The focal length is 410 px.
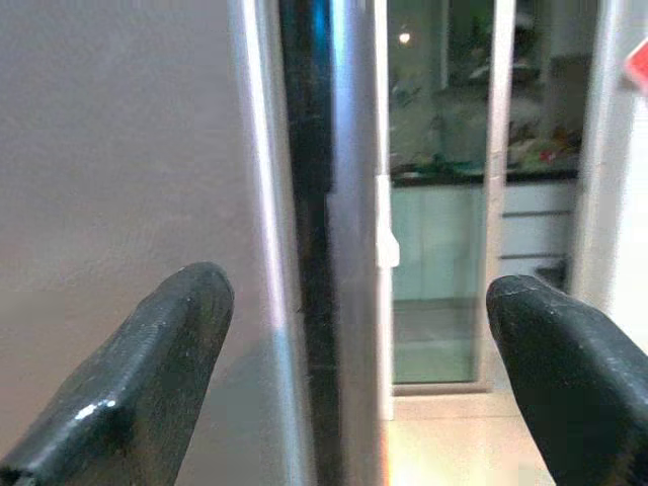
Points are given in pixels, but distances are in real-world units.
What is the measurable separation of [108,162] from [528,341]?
0.126 m

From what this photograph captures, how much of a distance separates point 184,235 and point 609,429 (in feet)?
0.394

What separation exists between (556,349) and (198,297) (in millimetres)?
66

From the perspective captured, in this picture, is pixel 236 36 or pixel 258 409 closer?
pixel 236 36

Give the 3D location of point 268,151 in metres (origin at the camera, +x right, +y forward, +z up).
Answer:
(-0.018, 0.130, 0.028)

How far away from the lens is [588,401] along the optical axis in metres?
0.064

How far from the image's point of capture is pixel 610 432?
6.0 centimetres

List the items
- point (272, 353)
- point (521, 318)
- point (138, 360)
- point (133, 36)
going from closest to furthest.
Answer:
point (138, 360)
point (521, 318)
point (133, 36)
point (272, 353)

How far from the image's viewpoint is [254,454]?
0.168m

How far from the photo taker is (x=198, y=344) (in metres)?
0.079

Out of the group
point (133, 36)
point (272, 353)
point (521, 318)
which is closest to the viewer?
point (521, 318)

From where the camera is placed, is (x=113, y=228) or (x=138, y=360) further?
(x=113, y=228)

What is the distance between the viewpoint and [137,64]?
119 millimetres

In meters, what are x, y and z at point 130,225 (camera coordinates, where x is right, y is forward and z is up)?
(-0.064, 0.135, 0.005)

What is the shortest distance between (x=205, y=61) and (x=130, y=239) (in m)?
0.062

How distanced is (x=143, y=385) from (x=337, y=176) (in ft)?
0.317

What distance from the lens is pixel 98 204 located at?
0.133m

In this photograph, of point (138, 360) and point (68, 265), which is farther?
point (68, 265)

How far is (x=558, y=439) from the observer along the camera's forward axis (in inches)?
2.84

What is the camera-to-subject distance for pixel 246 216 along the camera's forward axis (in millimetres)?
135

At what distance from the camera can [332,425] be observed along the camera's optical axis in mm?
167

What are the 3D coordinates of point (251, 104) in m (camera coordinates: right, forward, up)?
(-0.023, 0.125, 0.042)

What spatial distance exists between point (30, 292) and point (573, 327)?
0.536 feet
